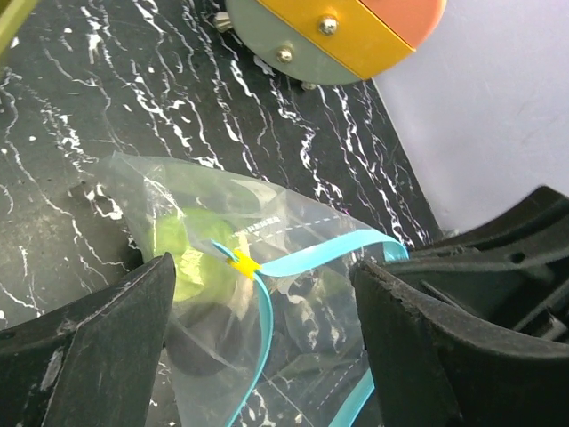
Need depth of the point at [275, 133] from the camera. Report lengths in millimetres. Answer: 541 millimetres
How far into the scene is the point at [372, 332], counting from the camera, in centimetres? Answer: 12.2 centimetres
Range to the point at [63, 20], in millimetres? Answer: 385 millimetres
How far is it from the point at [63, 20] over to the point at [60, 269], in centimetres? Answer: 25.5 centimetres
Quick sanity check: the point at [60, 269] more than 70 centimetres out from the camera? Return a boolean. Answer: False
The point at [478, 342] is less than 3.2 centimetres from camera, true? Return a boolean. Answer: False
